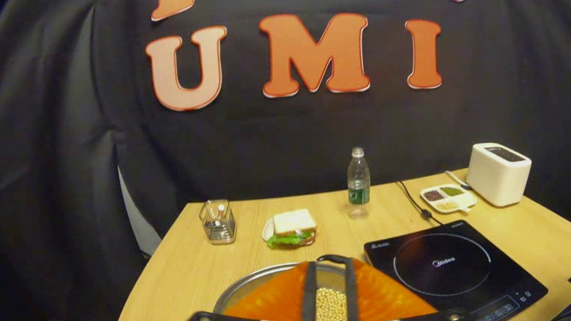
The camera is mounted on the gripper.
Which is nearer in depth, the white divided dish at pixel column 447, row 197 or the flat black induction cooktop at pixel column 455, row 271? flat black induction cooktop
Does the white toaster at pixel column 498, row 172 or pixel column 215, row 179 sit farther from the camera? pixel column 215, row 179
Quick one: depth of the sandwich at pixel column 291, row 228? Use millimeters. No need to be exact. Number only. 561
